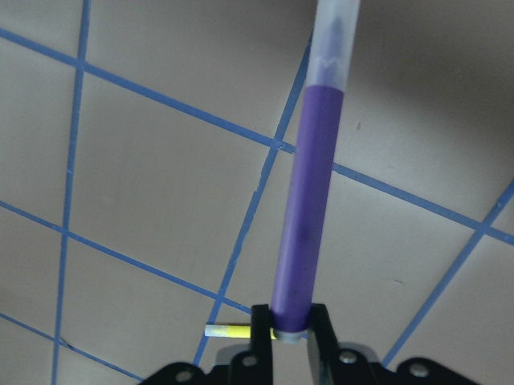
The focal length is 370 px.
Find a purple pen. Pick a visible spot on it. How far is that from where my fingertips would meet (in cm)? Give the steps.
Where the fingertips would meet: pixel (288, 327), depth ≈ 16.0 cm
Purple pen: pixel (336, 15), depth ≈ 14.0 cm
Forward = object depth − fingertip depth = 14.0 − 16.0 = -2.0 cm
Right of the fingertips ≈ 1.7 cm
Down from the fingertips ≈ -12.5 cm
Total distance = √(forward² + right² + down²) = √((-2.0)² + 1.7² + (-12.5)²) = 12.8 cm
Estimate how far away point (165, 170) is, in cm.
45.4
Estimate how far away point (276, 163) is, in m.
0.419
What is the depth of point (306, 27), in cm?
35.7
